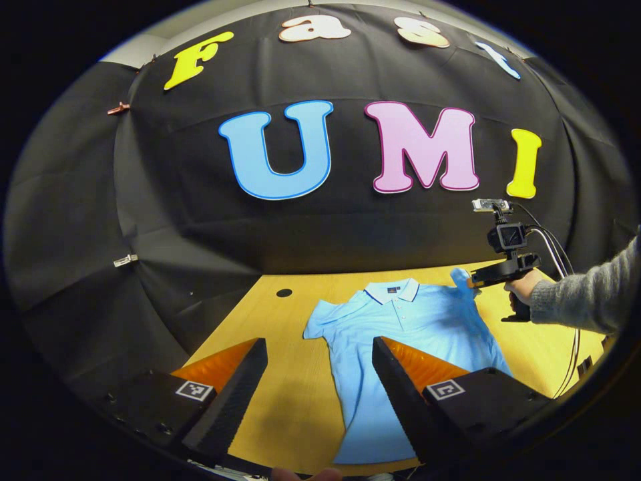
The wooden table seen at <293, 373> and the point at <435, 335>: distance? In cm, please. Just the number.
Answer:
33.3
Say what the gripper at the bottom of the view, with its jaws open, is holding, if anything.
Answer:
Nothing
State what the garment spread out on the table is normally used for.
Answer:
It is worn on the upper body as clothing.
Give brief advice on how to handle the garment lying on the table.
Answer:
Pinch the fabric gently and avoid creasing it.
